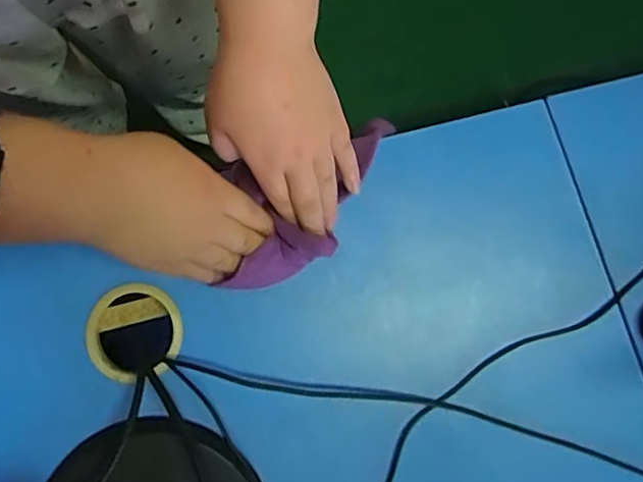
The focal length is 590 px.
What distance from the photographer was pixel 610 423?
47.5 cm

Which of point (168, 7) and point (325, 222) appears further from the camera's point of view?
point (168, 7)

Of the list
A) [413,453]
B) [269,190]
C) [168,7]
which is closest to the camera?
[269,190]

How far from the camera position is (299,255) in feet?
1.409

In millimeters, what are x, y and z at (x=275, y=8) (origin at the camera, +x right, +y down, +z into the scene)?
(-27, -135, 326)

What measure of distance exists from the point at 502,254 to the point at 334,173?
0.149 metres

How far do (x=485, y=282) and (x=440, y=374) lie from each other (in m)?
0.075

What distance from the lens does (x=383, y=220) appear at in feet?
1.522

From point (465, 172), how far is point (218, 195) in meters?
0.202

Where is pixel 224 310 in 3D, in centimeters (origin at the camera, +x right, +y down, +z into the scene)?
(-7.3, 4.8, 44.7)

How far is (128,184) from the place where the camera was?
32.0 centimetres

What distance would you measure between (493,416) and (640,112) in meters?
0.261

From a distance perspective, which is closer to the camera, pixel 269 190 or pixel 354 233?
pixel 269 190

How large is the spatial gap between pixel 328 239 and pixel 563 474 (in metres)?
0.231

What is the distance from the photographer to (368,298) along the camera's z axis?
460 mm

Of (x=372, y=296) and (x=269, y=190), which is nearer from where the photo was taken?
(x=269, y=190)

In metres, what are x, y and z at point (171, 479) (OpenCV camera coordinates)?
(-0.102, 0.153, 0.418)

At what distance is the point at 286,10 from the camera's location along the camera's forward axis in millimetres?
331

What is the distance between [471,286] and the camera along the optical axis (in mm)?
470

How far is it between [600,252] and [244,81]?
30.2cm

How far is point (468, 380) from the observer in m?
0.461

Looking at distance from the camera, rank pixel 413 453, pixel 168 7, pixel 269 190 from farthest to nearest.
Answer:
1. pixel 168 7
2. pixel 413 453
3. pixel 269 190

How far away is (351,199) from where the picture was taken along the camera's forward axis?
46.2 cm
